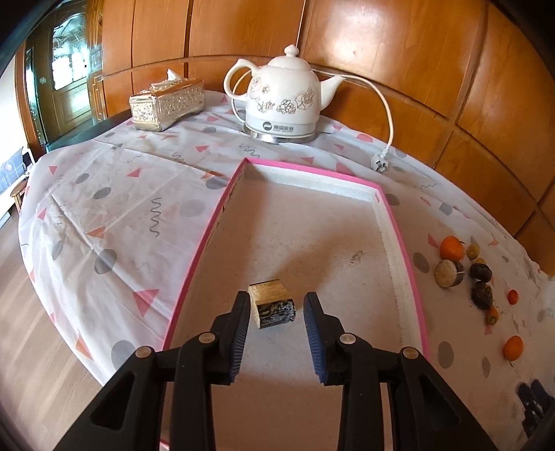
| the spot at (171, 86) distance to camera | 0.350m |
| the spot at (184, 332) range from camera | 0.137m |
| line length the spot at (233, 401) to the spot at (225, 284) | 0.095m |
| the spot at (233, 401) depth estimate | 0.113m |
